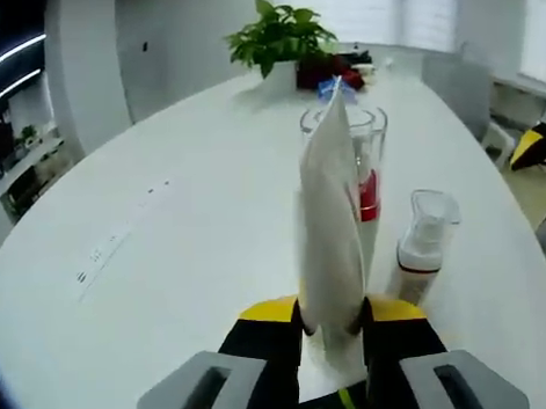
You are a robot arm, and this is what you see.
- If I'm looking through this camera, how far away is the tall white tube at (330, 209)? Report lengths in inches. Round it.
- Approximately 3 in.
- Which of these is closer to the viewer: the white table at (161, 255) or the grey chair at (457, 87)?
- The white table.
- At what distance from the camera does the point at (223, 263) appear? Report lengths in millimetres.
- Approximately 259 mm.
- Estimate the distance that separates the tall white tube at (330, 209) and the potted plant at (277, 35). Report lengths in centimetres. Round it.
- Approximately 85 cm.
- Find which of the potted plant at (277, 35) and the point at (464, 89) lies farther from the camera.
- The point at (464, 89).
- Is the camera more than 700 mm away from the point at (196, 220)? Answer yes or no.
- No.
